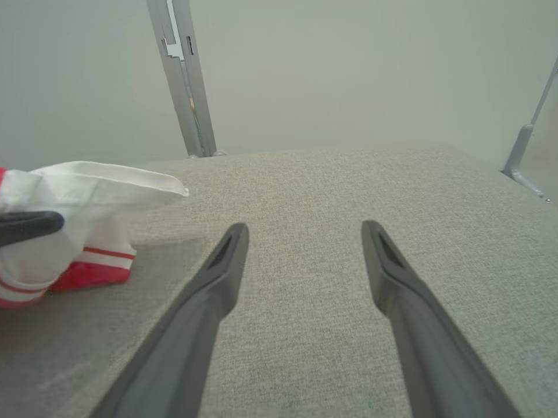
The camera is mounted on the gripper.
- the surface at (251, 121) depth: 29 inches
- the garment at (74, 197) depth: 7 inches
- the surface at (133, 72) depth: 25 inches
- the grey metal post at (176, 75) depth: 26 inches
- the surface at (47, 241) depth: 7 inches
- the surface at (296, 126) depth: 30 inches
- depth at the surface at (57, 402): 7 inches
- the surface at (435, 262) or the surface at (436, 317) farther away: the surface at (435, 262)
